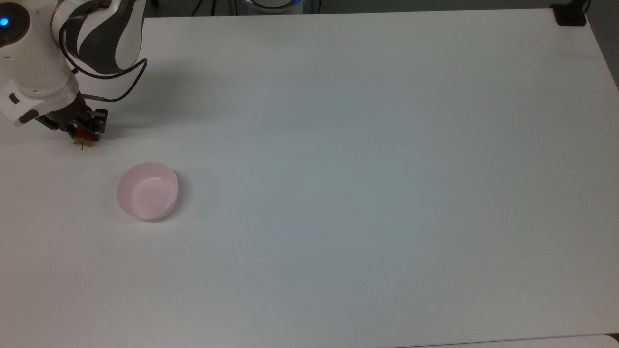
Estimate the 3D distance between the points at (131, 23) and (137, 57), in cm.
5.8
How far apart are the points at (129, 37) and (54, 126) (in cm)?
32.1
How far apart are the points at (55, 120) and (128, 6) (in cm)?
27.8
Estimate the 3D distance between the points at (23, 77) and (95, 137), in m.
0.279
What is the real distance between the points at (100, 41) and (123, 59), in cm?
4.2
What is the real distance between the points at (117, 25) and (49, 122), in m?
0.323
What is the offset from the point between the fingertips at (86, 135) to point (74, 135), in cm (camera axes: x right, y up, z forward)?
-1.9, -0.2, -1.2
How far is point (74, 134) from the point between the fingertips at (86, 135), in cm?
2.3
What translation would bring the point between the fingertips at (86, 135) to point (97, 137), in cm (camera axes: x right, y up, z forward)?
2.6, -0.6, -0.2
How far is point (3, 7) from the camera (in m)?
0.607
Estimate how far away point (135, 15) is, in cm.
68.2
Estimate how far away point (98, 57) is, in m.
0.666
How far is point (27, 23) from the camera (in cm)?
60.8
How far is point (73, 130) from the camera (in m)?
0.915
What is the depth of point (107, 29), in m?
0.656
